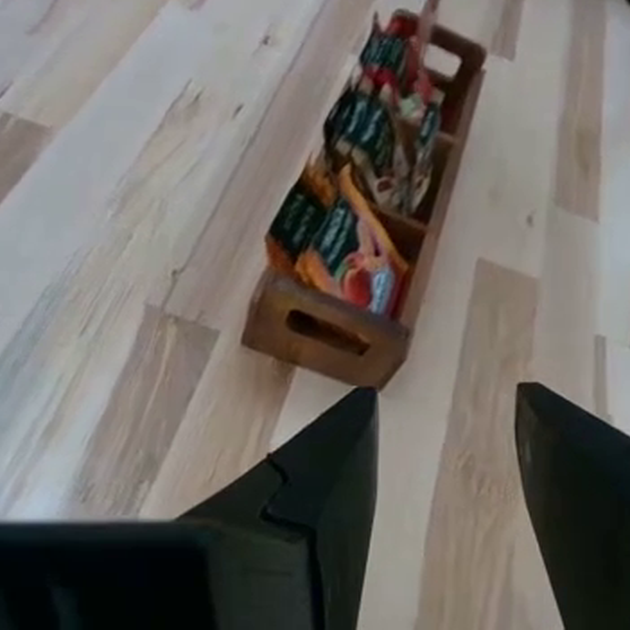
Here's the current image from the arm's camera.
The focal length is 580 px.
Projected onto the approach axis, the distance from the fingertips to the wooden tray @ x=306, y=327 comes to 6.7 in.
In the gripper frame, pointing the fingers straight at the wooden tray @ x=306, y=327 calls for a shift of 2.2 in left and 2.0 in down.
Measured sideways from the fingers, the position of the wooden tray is 2.2 in left.
